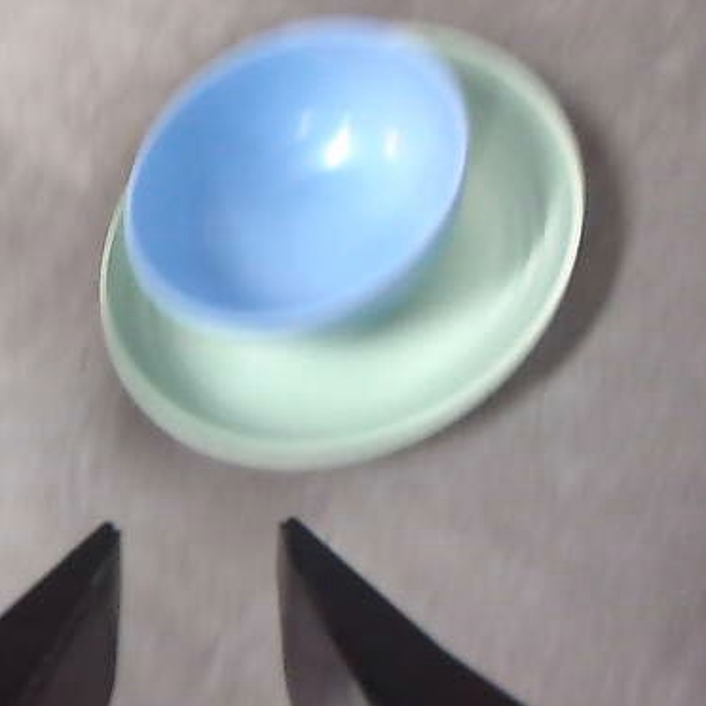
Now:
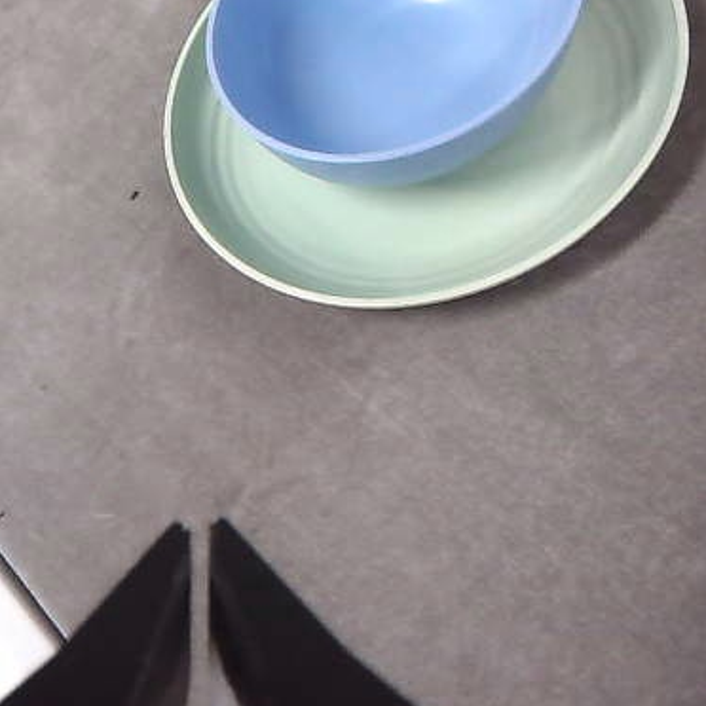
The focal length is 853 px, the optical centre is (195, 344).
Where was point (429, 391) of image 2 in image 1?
[391, 533]
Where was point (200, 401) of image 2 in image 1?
[168, 565]
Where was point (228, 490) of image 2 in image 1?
[201, 651]
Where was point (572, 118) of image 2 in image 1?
[488, 251]
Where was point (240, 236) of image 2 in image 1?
[189, 394]
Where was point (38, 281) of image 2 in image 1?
[0, 457]
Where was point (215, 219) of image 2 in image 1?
[164, 380]
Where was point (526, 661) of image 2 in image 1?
out of view
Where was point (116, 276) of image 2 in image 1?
[75, 444]
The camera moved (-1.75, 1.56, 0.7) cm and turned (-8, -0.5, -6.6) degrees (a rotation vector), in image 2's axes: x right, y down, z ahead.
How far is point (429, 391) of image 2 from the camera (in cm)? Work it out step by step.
Match in image 1: (391, 533)
Lens distortion: small
With the camera's turn undone = (391, 533) rotated by (8, 0.5, 6.6) degrees = (379, 433)
Shift in x = 379 − 429 = -50 px
Pixels from centre = 379 − 195 = 184 px
Depth = (focal length × move right − pixels from centre × move ahead) ÷ shift = (853 × (-1.75) − 184 × 0.7) ÷ (-50) = (-1492.75 − 128.8) ÷ (-50) = -1621.55 ÷ (-50) = 32.4 cm
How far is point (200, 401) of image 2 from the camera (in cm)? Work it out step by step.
Match in image 1: (168, 565)
Lens distortion: small
With the camera's turn undone = (168, 565) rotated by (8, 0.5, 6.6) degrees = (158, 438)
Shift in x = 158 − 200 = -42 px
Pixels from centre = 158 − 195 = -37 px
Depth = (focal length × move right − pixels from centre × move ahead) ÷ shift = (853 × (-1.75) − (-37) × 0.7) ÷ (-42) = (-1492.75 − (-25.9)) ÷ (-42) = -1466.85 ÷ (-42) = 34.9 cm
